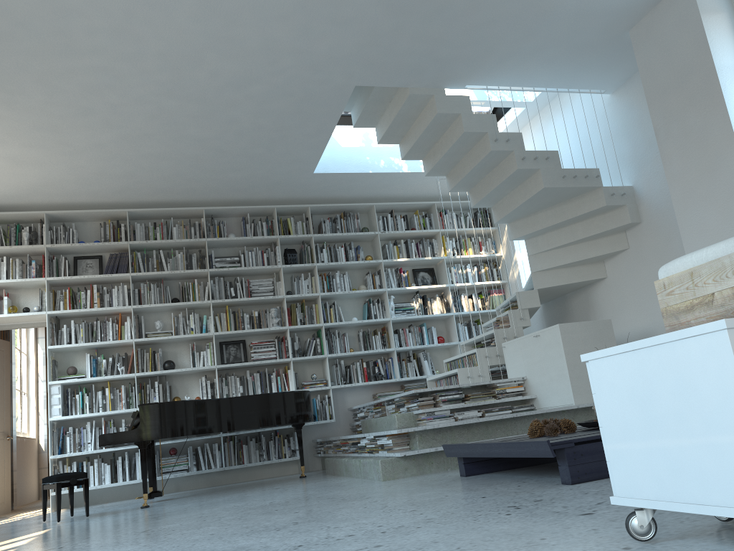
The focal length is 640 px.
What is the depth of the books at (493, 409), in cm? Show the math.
Edges: (477, 410), (512, 408)
True span: about 31.2 cm
Apparent span = sqrt((512 - 477)^2 + (410 - 408)^2) = 35 px
Distance from the camera = focal length * true span / apparent span = 640 * 31.2 / 35 = 570.5 cm
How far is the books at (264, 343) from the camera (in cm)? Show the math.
Edges: (250, 343), (275, 342)
True span: about 28.7 cm
Apparent span = sqrt((275 - 250)^2 + (343 - 342)^2) = 25 px
Distance from the camera = focal length * true span / apparent span = 640 * 28.7 / 25 = 734.7 cm
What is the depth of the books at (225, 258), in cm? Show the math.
Edges: (215, 258), (239, 258)
True span: about 28.7 cm
Apparent span = 239 - 215 = 24 px
Distance from the camera = focal length * true span / apparent span = 640 * 28.7 / 24 = 765.3 cm
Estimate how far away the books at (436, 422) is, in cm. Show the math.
Edges: (417, 425), (455, 420)
True span: about 32.1 cm
Apparent span = sqrt((455 - 417)^2 + (425 - 420)^2) = 38 px
Distance from the camera = focal length * true span / apparent span = 640 * 32.1 / 38 = 540.6 cm
